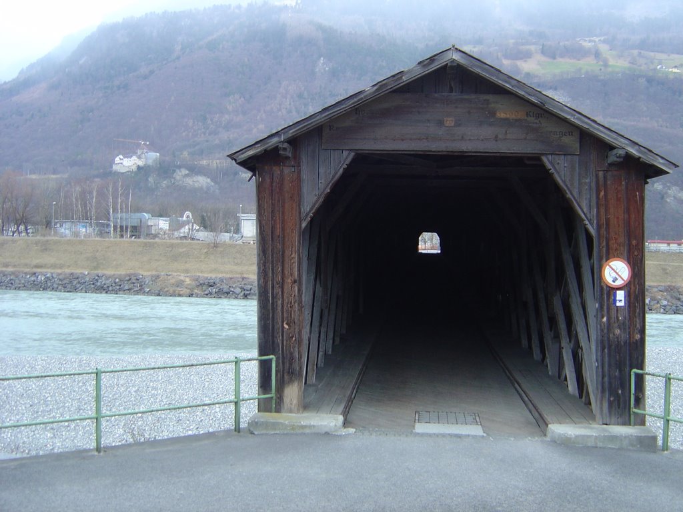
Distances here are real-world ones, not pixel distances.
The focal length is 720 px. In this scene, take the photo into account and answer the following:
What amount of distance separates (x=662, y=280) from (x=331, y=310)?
3282cm

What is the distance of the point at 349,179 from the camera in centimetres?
1091

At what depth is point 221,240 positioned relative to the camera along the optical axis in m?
62.3

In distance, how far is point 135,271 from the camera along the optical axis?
44.4 m

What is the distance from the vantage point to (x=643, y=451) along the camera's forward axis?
7.07 m

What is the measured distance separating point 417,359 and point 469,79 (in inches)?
237

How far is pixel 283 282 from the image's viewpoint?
7891 millimetres

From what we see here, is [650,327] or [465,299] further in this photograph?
[650,327]

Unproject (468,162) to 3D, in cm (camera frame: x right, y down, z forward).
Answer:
(177, -131, 1006)

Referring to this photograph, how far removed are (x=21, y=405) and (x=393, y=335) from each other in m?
7.35

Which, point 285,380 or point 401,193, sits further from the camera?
point 401,193

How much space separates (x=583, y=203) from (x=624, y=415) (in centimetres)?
226

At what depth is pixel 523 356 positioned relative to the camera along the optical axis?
39.9 feet

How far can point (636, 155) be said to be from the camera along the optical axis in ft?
24.0

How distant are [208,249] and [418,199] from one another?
31760 mm

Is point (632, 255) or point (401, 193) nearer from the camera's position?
point (632, 255)

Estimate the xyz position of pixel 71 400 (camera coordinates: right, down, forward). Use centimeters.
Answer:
(-475, 254, 1270)

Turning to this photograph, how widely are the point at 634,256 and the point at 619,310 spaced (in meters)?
0.60

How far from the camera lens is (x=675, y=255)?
143 feet

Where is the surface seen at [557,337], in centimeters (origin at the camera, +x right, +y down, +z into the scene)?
(320, 121, 1065)

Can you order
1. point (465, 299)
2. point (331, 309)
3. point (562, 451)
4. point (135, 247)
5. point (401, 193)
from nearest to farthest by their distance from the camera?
point (562, 451) → point (331, 309) → point (401, 193) → point (465, 299) → point (135, 247)

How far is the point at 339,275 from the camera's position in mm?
12727

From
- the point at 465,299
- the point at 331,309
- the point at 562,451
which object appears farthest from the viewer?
the point at 465,299
